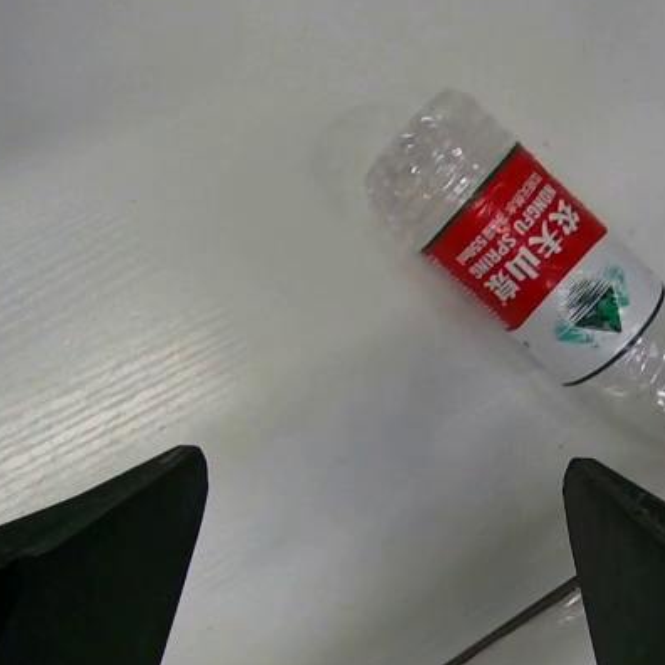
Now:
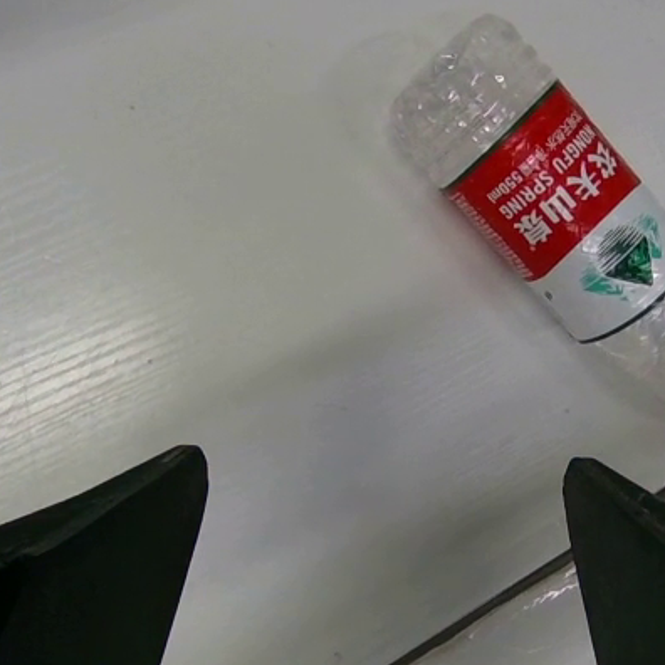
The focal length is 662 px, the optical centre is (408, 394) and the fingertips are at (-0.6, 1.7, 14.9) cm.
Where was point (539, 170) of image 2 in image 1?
[502, 233]
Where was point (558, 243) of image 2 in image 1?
[527, 298]
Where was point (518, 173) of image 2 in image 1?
[481, 237]
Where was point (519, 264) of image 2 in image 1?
[496, 317]
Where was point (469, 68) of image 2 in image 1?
[429, 144]
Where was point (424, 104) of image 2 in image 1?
[391, 180]
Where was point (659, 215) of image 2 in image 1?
[626, 262]
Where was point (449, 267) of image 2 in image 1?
[434, 320]
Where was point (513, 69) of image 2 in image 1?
[471, 140]
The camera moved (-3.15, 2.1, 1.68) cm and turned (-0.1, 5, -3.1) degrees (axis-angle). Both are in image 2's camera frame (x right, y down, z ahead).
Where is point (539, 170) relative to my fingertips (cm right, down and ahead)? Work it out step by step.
Match in image 1: (502, 233)
Lens distortion: small
Without the rotation = (502, 233) rotated by (0.1, -5, 3.1) degrees = (452, 237)
Disparity in x = 452 - 539 = -87 px
Pixels from centre = 452 - 408 = 44 px
Depth = (focal length * move right - pixels from centre * move ahead) / disparity = (662 * (-3.15) - 44 * 1.68) / (-87) = (-2085.3 - 73.92) / (-87) = -2159.22 / (-87) = 24.8 cm
Right of the camera = (x - centre x) * depth / focal length = (539 - 408) * 24.8 / 662 = 4.9 cm
Down from the camera = (y - centre y) * depth / focal length = (170 - 394) * 24.8 / 662 = -8.4 cm
From the fingertips = (right, down, depth) - fingertips = (4.9, -8.4, 24.8) - (-0.6, 1.7, 14.9) = (5.5, -10.1, 9.9) cm
Is that point where the fingertips would close? no
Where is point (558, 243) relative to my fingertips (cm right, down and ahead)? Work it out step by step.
Match in image 1: (527, 298)
Lens distortion: small
Without the rotation = (527, 298) rotated by (0.1, -5, 3.1) degrees = (473, 303)
Disparity in x = 473 - 558 = -85 px
Pixels from centre = 473 - 408 = 65 px
Depth = (focal length * move right - pixels from centre * move ahead) / disparity = (662 * (-3.15) - 65 * 1.68) / (-85) = (-2085.3 - 109.2) / (-85) = -2194.5 / (-85) = 25.8 cm
Right of the camera = (x - centre x) * depth / focal length = (558 - 408) * 25.8 / 662 = 5.8 cm
Down from the camera = (y - centre y) * depth / focal length = (243 - 394) * 25.8 / 662 = -5.9 cm
From the fingertips = (right, down, depth) - fingertips = (5.8, -5.9, 25.8) - (-0.6, 1.7, 14.9) = (6.4, -7.6, 10.9) cm
Is that point where the fingertips would close? no
